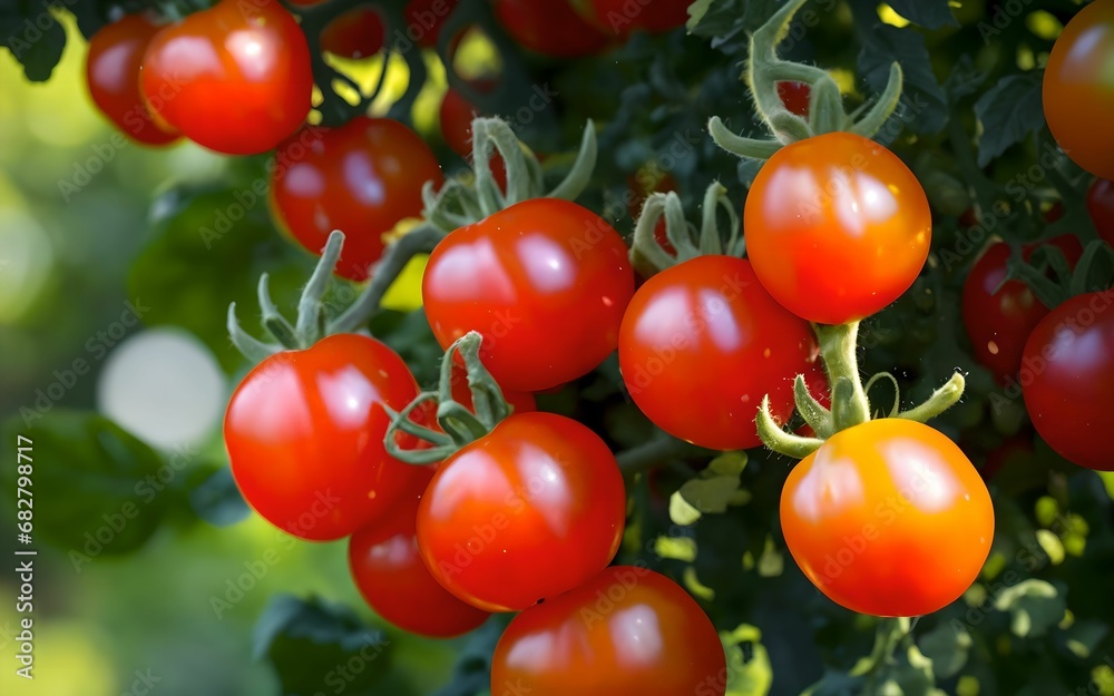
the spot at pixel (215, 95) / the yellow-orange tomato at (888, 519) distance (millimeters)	198
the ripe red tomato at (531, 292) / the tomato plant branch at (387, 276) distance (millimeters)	46
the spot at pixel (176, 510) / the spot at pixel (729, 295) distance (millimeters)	224
